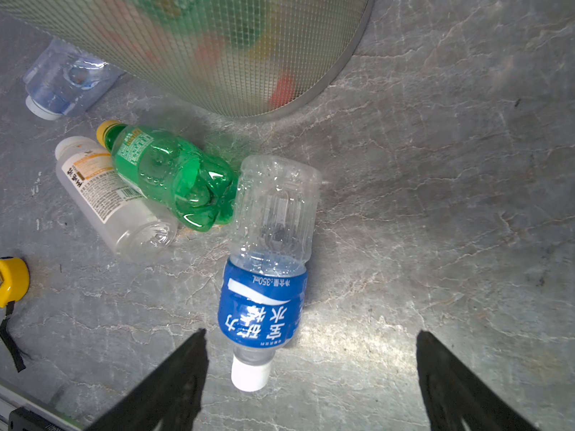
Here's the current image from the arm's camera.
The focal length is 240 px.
Is the camera closer to the spot at [63, 237] than to the spot at [542, 65]? Reply YES or NO.
NO
What depth does the camera see the spot at [269, 295] at? A rough figure will do.
16 centimeters
What distance separates the spot at [316, 260] from the spot at [276, 215]? A rough figure will do.
7 centimeters
So how far away from us is the spot at [500, 352] in this picture? A rough figure will do.
16 centimeters
how far away is the spot at [331, 46] from the camera in this shot
A rough figure will do.
17 centimeters
